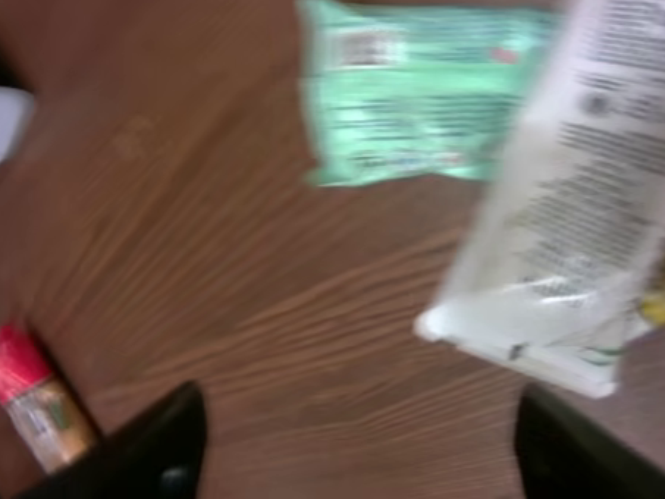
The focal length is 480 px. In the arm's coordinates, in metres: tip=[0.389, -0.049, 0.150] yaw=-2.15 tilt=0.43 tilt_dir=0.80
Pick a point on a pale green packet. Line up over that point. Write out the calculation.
Pale green packet: at (419, 72)
Spot straight below the gripper: (494, 202)
Offset right in the image ≈ -0.036 m
Offset up in the image ≈ 0.060 m
Image right, in the arm's axes = (cos(yaw), sin(yaw)) = (cos(-2.15), sin(-2.15)) = (-0.547, -0.837)
Image up, in the arm's axes = (-sin(yaw), cos(yaw)) = (0.837, -0.547)
Move = offset right · image right + offset up · image up = -0.036 · (-0.547, -0.837) + 0.060 · (0.837, -0.547) = (0.070, -0.003) m
Target = tip + move = (0.389, -0.049) + (0.070, -0.003) = (0.459, -0.052) m
Length of the move = √(0.070² + (-0.003)²) = 0.070 m
Already lined up (within 0.02 m)? 0.070 ≥ 0.02, so no
